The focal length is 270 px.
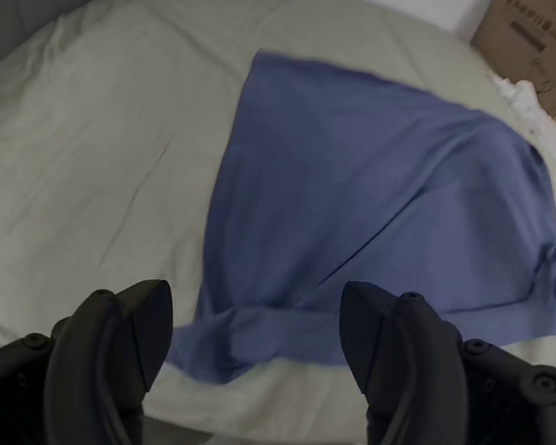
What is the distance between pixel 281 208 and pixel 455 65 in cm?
72.7

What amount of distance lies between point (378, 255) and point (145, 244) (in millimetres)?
214

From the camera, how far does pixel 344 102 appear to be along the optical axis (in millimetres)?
354

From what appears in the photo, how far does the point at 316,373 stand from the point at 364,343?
0.131m

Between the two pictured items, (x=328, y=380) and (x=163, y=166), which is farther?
(x=163, y=166)

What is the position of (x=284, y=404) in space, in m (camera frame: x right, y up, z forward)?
(0.007, -0.145, 0.184)

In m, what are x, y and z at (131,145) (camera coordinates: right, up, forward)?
(-0.165, 0.081, 0.261)

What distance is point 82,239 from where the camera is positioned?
206 mm

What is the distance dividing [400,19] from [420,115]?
62.2cm

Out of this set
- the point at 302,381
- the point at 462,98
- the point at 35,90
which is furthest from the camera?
the point at 462,98

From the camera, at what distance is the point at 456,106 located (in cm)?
40.9

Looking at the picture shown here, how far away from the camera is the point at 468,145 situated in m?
0.355

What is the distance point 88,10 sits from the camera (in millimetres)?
410

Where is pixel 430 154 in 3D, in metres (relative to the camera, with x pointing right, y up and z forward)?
(0.216, 0.086, 0.329)

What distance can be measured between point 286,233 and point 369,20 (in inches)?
28.31

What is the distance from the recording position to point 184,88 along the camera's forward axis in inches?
12.43

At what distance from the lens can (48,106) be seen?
0.861 feet

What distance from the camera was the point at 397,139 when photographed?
1.107 feet

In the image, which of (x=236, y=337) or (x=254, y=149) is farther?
(x=254, y=149)

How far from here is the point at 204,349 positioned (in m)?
0.187

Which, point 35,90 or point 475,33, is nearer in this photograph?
point 35,90

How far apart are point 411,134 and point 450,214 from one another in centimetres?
13.4

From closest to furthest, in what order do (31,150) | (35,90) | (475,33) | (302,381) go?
(302,381), (31,150), (35,90), (475,33)
